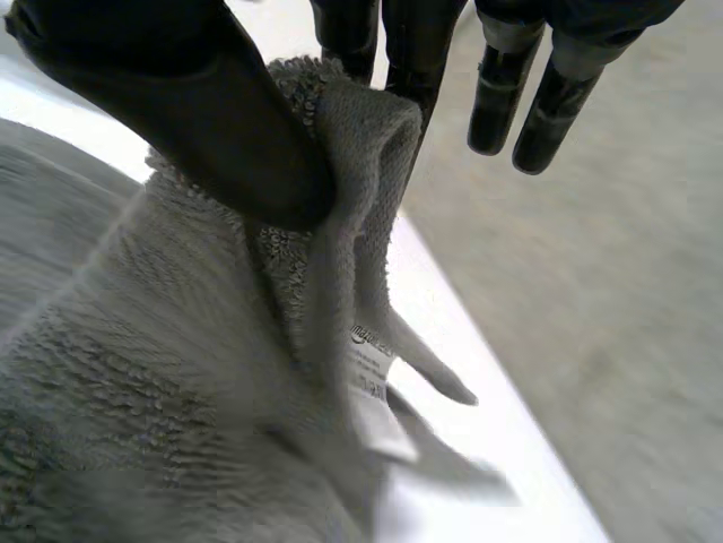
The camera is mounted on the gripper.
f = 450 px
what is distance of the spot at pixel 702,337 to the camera Approximately 0.485 metres.
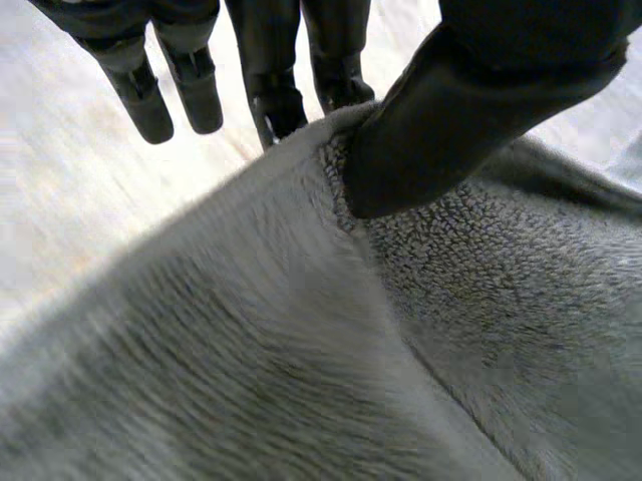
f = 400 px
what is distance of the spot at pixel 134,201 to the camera Approximately 0.557 metres.
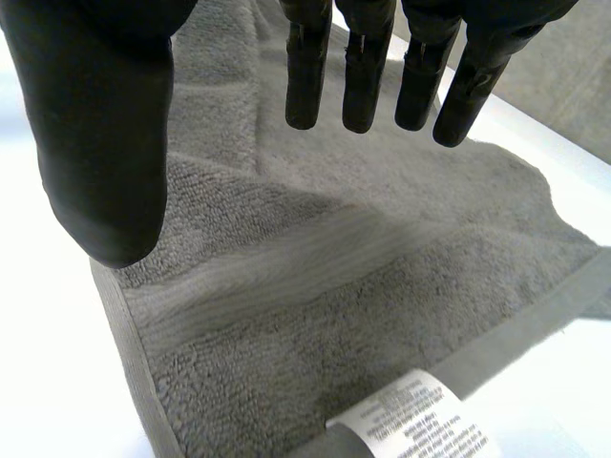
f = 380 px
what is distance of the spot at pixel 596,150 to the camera Approximately 0.584 metres.
